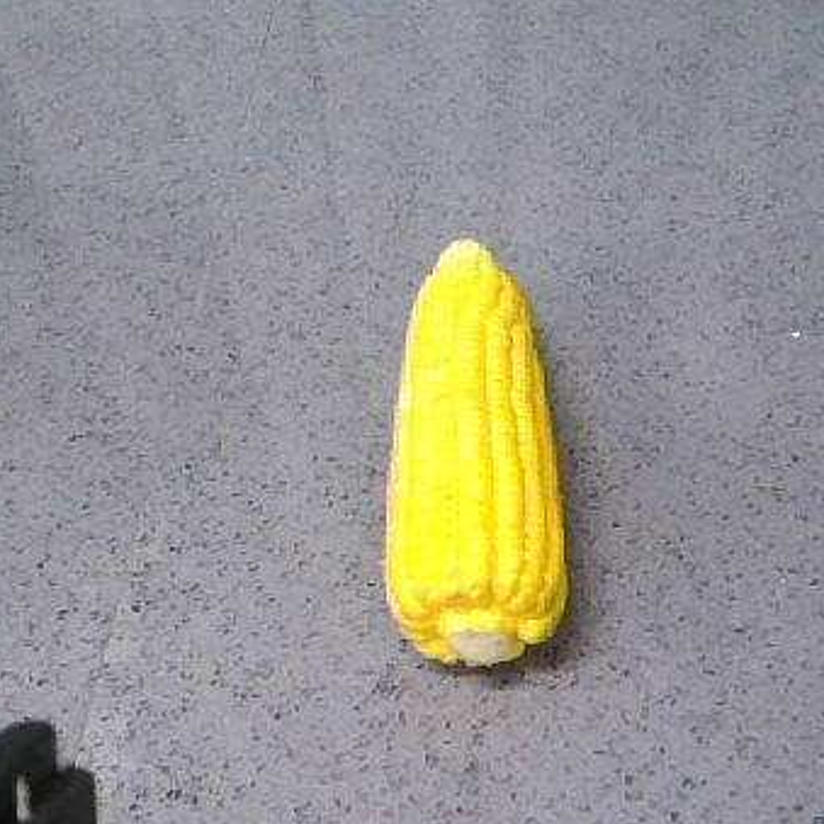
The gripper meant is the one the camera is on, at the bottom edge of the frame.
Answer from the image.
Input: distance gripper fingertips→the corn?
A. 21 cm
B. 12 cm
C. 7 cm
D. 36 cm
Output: A.
